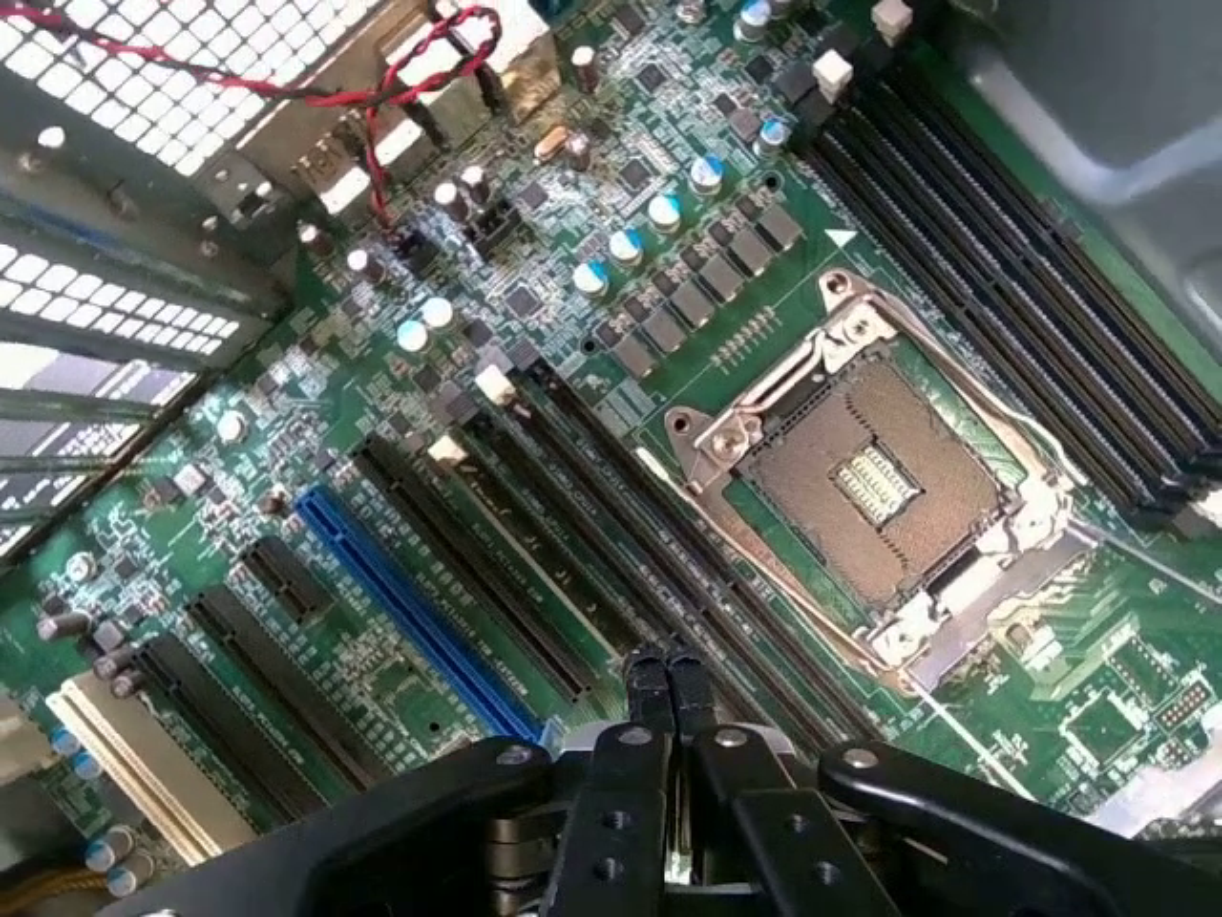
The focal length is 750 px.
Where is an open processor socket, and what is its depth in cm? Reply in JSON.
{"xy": [888, 488], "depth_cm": 20.3}
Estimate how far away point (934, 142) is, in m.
0.20
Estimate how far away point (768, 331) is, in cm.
20.4
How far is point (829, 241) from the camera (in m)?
0.20
